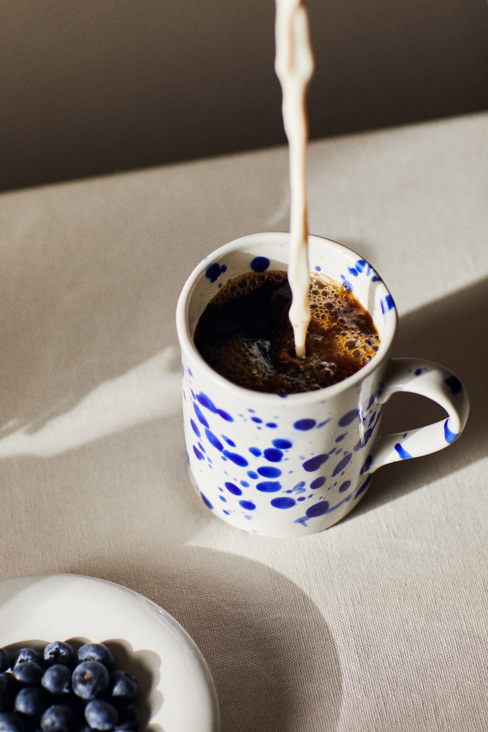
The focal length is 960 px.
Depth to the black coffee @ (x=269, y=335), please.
40 cm, roughly.
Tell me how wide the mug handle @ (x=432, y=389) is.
4 cm, roughly.
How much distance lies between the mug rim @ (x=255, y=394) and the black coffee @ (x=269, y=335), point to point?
It's about 6 cm.
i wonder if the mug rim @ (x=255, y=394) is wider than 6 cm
Yes
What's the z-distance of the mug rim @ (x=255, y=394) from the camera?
It's 34 cm away.
